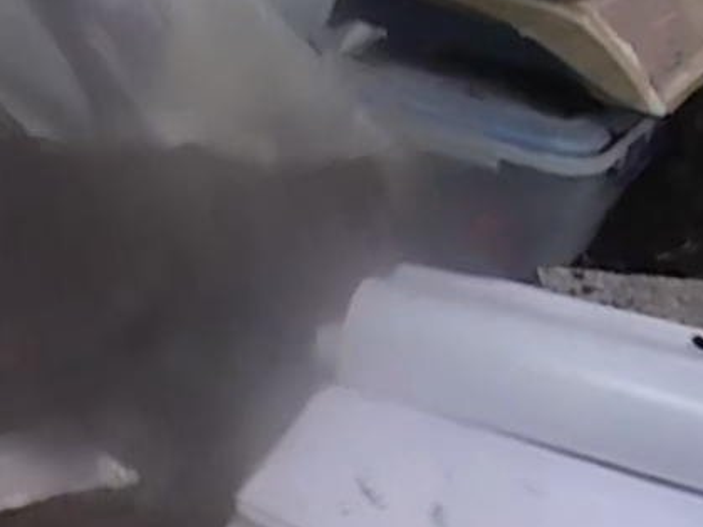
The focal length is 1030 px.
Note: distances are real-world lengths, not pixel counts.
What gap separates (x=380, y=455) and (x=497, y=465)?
7.7 centimetres

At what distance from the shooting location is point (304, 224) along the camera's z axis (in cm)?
81.2

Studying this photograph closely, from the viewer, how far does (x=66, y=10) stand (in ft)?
2.315

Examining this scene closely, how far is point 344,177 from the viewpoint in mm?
864

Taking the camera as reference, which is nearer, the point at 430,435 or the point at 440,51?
the point at 430,435

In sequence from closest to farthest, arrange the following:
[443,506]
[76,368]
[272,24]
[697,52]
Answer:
[443,506] → [76,368] → [272,24] → [697,52]

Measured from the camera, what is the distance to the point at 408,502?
0.633m

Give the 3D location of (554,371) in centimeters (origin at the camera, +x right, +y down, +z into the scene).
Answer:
(14.4, 7.7, 72.4)

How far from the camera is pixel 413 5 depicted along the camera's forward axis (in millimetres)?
935

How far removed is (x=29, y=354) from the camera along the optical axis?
26.87 inches

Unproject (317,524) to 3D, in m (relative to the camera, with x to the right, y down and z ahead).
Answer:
(-0.020, 0.155, 0.610)

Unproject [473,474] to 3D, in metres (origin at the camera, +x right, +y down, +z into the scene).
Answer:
(0.079, 0.135, 0.657)

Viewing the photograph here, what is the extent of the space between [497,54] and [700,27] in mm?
228

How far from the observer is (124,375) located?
2.347ft

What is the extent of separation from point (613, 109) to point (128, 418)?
48.8 centimetres

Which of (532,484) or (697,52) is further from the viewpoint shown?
(697,52)

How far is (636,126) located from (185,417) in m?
0.484

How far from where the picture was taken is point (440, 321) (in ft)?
2.479

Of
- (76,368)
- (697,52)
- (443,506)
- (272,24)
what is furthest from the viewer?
(697,52)

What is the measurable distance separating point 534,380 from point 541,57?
1.008 ft

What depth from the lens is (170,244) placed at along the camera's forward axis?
2.473ft

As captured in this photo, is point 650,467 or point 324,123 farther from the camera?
point 324,123

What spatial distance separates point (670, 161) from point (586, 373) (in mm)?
333
